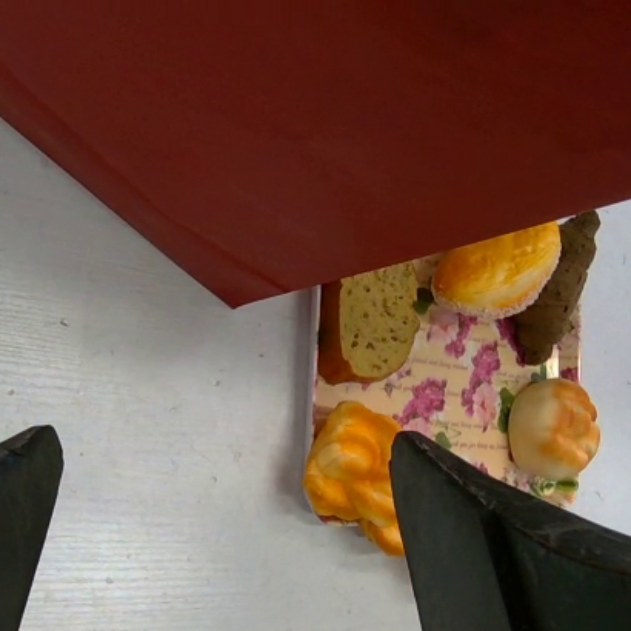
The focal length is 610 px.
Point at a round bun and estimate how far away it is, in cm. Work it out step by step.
Position in the image: (553, 428)
Edge pixels: (553, 379), (553, 480)
Span in the image = 480 − 379 = 101 px
Real span ≈ 8.1 cm
Depth = focal length × real span / span in the image = 610 × 8.1 / 101 = 48.9 cm
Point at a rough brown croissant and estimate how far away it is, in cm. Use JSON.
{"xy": [556, 293], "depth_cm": 44.8}
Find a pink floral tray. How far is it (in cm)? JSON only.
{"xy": [440, 403], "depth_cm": 44.9}
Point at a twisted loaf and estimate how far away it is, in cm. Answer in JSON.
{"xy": [356, 477], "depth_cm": 35.9}
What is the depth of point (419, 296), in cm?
43.9
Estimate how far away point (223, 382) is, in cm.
35.8
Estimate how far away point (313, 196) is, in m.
0.234
